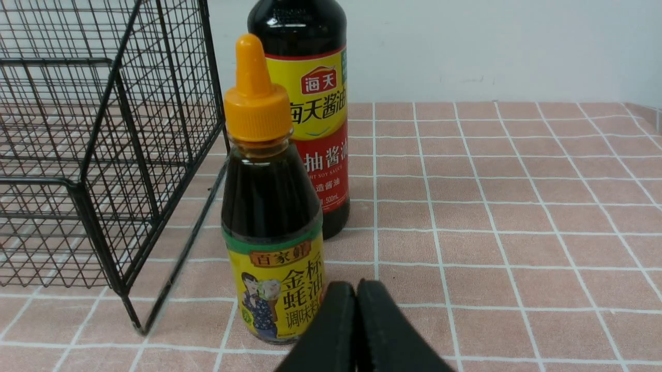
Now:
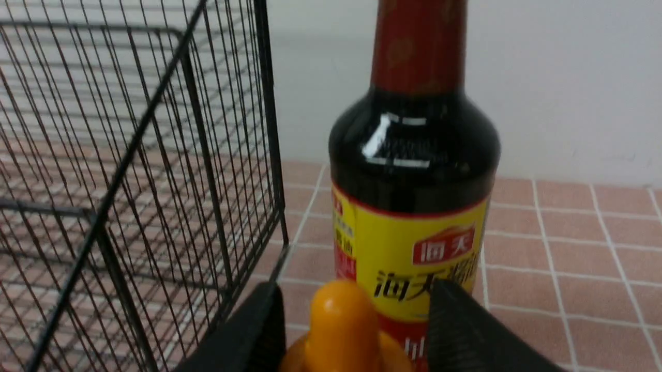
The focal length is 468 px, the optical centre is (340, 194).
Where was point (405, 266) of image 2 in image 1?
[298, 96]
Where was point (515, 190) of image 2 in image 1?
[400, 110]
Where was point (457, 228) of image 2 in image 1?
[324, 68]
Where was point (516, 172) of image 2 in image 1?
[402, 98]
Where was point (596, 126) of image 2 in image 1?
[450, 55]
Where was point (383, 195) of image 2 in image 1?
[280, 46]
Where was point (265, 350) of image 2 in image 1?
on the gripper
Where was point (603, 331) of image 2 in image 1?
[450, 182]
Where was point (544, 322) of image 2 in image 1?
[412, 180]
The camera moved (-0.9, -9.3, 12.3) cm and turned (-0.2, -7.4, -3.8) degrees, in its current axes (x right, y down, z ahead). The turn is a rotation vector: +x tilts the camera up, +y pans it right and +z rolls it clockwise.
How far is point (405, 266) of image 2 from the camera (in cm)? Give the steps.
In image 1: (298, 96)
Lens distortion: small
Corrected for the turn = (298, 96) rotated by (0.2, 7.4, 3.8) degrees = (365, 94)
Disparity in y = 94 - 266 = -172 px
Pixels from centre = 94 - 194 = -100 px
Depth = (focal length · move down - pixels from centre · move ahead) / disparity = (468 · (-9.3) - (-100) · 12.3) / (-172) = (-4352.4 - (-1230)) / (-172) = -3122.4 / (-172) = 18.2 cm
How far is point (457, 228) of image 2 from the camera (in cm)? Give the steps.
In image 1: (324, 68)
Lens distortion: small
Corrected for the turn = (324, 68) rotated by (0.2, 7.4, 3.8) degrees = (393, 67)
Disparity in y = 67 - 228 = -161 px
Pixels from centre = 67 - 194 = -127 px
Depth = (focal length · move down - pixels from centre · move ahead) / disparity = (468 · (-9.3) - (-127) · 12.3) / (-161) = (-4352.4 - (-1562.1)) / (-161) = -2790.3 / (-161) = 17.3 cm
